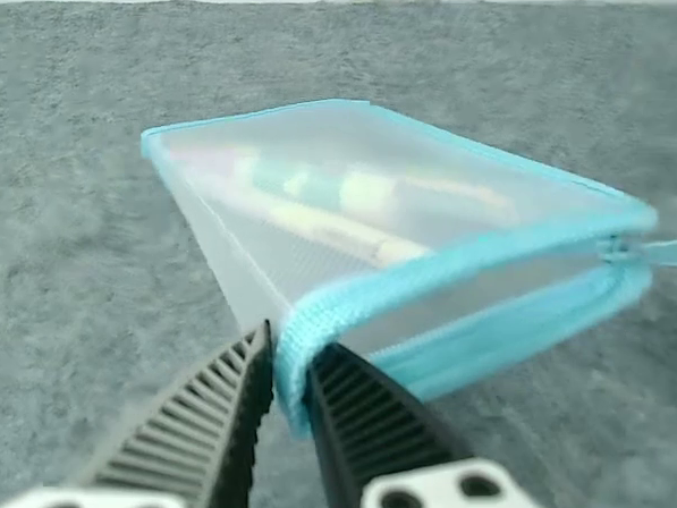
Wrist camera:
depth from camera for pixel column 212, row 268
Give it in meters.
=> Close to 0.23 meters.
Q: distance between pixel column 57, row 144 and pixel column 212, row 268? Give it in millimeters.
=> roughly 130 millimeters
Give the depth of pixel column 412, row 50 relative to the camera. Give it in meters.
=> The depth is 0.34 meters.
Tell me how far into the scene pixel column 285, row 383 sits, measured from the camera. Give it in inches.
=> Estimated at 4 inches.
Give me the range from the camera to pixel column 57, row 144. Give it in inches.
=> 11 inches from the camera.
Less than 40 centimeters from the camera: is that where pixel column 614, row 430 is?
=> Yes.
